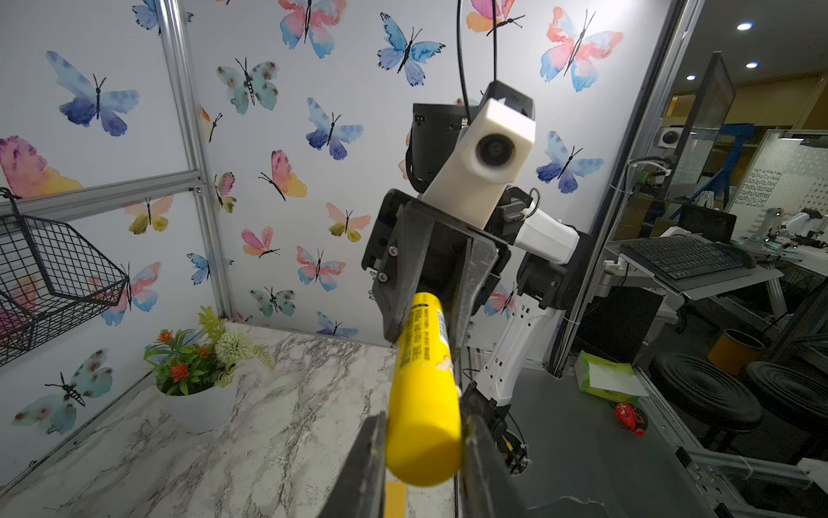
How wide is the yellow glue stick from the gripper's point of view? To fit around the yellow glue stick, the fingers should spread 0.022 meters.
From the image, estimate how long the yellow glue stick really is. The object referred to as the yellow glue stick is roughly 0.081 meters long.
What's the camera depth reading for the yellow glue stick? Along the camera's viewing axis, the yellow glue stick is 0.083 meters out.
